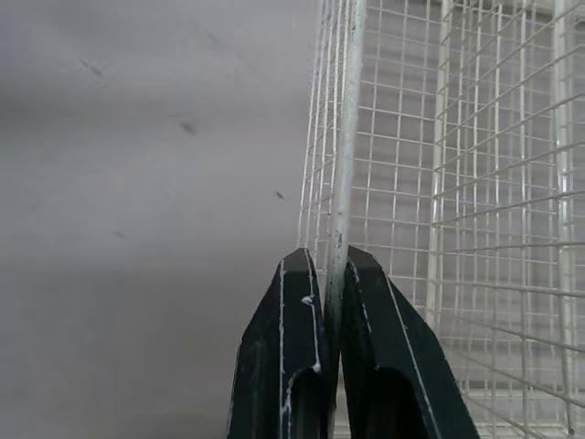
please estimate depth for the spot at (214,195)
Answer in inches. roughly 7.0 in
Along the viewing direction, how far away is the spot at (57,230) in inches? roughly 6.5 in
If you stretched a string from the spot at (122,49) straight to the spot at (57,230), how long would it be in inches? roughly 3.7 in
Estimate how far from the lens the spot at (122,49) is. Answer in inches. roughly 7.0 in
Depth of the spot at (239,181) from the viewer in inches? roughly 7.1 in
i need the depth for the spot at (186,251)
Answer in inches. roughly 6.7 in
